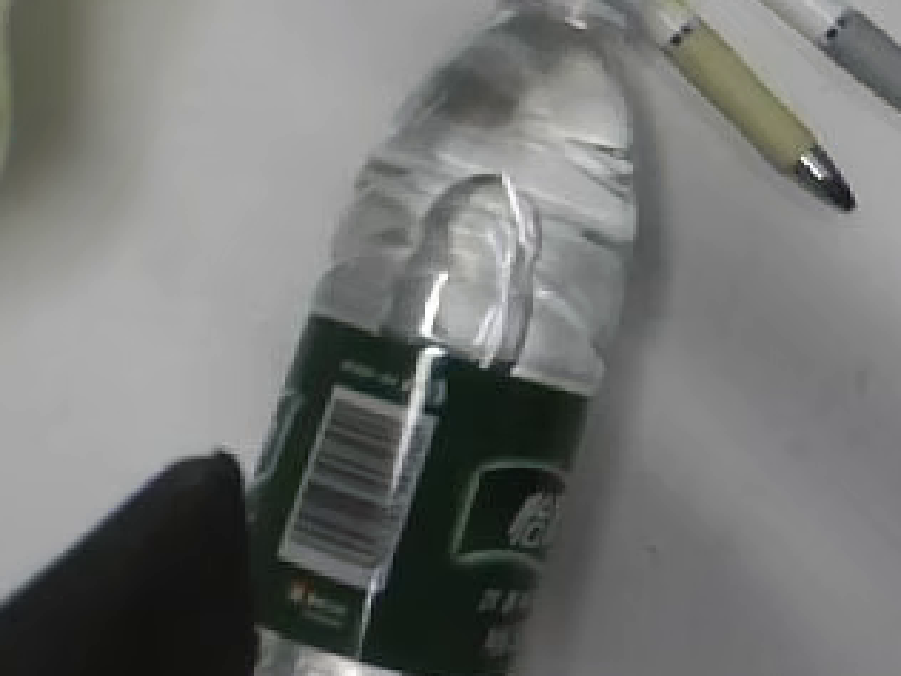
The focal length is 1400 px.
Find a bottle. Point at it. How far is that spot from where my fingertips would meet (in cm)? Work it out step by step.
Where the fingertips would meet: pixel (597, 596), depth ≈ 12.0 cm
Bottle: pixel (451, 460), depth ≈ 24.9 cm
Ahead = object depth - fingertip depth = 24.9 - 12.0 = 12.9 cm
Right of the fingertips ≈ -2.3 cm
Down from the fingertips ≈ 1.4 cm
Total distance = √(ahead² + right² + down²) = √(12.9² + (-2.3)² + 1.4²) = 13.2 cm
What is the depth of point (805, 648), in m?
0.302
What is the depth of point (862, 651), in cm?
30.3
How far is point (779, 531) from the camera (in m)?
0.306
